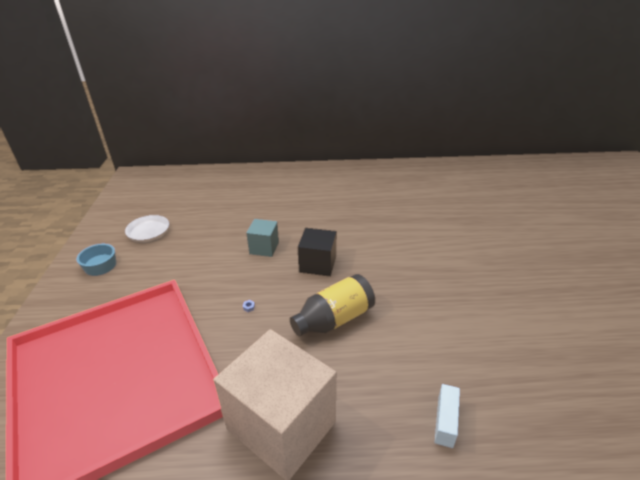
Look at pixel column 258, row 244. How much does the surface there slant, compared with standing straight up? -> 0 deg
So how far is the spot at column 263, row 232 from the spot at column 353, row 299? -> 22.1 centimetres
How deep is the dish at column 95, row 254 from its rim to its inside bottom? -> 2.0 centimetres
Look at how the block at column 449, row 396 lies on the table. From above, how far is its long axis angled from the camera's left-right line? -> 73 deg
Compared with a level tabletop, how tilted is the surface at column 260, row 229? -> 2 deg
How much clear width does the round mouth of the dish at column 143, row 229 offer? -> 7.5 centimetres
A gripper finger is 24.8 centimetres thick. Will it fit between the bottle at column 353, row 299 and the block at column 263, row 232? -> no
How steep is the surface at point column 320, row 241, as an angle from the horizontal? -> 0 deg
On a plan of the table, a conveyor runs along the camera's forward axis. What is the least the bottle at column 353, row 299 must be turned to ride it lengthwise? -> 56 deg
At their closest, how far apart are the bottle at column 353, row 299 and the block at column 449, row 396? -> 15.4 centimetres
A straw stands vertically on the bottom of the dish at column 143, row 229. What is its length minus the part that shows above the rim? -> 1.1 centimetres
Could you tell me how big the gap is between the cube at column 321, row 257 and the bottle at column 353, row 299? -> 5.2 centimetres
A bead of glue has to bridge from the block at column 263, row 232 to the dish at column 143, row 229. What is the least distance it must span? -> 17.3 centimetres
